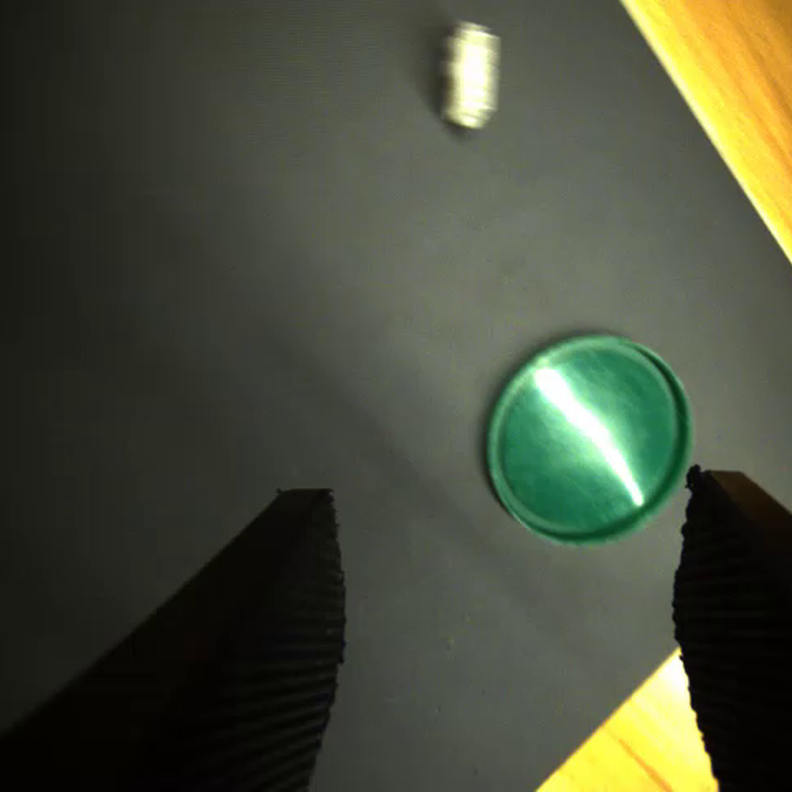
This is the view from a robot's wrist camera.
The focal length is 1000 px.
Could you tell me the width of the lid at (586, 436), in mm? ~70 mm
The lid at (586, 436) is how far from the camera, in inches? ~12.8 in
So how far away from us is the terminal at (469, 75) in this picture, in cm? ~28.2 cm
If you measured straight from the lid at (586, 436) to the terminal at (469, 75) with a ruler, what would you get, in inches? ~4.7 in
